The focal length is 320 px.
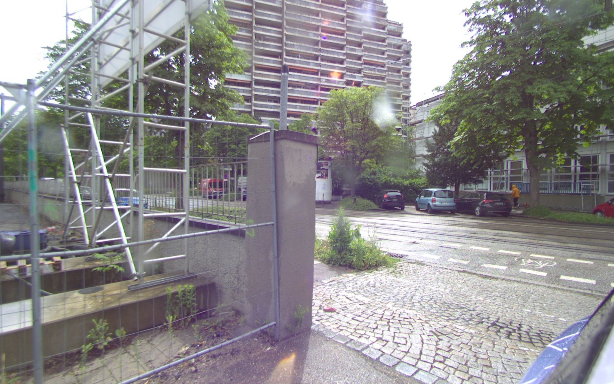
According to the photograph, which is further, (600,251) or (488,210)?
(488,210)

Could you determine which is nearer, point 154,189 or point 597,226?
point 154,189

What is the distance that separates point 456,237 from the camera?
1024 cm

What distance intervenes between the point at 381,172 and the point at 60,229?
1104 inches

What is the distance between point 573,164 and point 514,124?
34.9 ft

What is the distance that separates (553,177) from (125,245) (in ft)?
114

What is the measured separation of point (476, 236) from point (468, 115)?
12.5m

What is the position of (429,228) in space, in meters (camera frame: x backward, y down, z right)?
(-12.40, 1.49, 4.94)

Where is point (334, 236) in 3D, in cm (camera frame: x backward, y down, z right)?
(-678, 100, 67)

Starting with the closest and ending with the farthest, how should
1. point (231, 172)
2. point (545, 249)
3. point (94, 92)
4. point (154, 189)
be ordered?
1. point (231, 172)
2. point (94, 92)
3. point (154, 189)
4. point (545, 249)

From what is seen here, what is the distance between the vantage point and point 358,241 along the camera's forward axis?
8.74m

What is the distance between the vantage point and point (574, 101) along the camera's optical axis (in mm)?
17565

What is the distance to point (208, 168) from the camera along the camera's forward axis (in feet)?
14.6

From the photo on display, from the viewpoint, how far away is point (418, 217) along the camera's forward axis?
16783mm

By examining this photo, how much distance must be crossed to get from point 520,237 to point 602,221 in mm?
8067

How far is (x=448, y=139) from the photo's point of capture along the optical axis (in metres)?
24.4

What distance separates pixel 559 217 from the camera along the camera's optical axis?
1608cm

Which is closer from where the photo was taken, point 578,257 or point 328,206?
point 578,257

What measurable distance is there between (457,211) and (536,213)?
4.27 m

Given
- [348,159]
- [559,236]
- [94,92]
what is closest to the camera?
[94,92]

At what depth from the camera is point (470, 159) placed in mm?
26323

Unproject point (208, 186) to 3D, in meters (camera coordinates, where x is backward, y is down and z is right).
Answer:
(-4.44, -0.03, -1.32)

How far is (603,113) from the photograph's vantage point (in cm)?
1681
